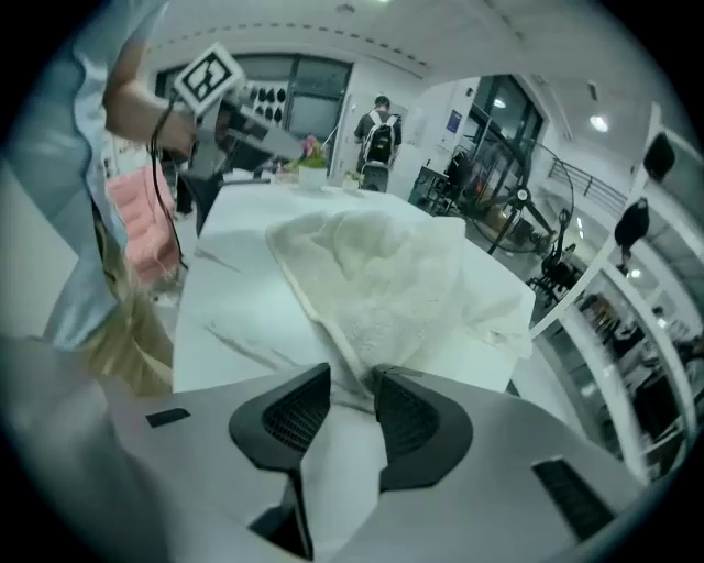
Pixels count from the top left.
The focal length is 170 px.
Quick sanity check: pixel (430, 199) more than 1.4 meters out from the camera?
Yes
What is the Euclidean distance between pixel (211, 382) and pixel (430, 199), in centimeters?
412.9 centimeters
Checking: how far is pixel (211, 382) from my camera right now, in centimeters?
9.5 centimeters
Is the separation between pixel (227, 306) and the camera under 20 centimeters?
Yes
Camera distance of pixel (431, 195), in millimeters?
3271 millimeters
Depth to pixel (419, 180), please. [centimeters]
284.2 centimeters
